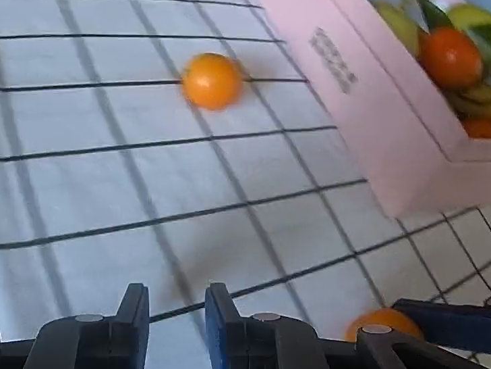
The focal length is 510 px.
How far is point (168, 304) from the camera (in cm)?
18.4
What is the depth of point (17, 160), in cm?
19.8
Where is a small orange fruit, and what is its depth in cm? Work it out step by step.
Position in the image: (211, 76)
Edge pixels: (183, 74), (241, 88)
Apparent span = √((241 - 183)² + (88 - 74)²) = 60 px
Physical span ≈ 3.0 cm
Depth = focal length · physical span / apparent span = 510 · 3.0 / 60 = 25.5 cm
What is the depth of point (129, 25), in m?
0.281
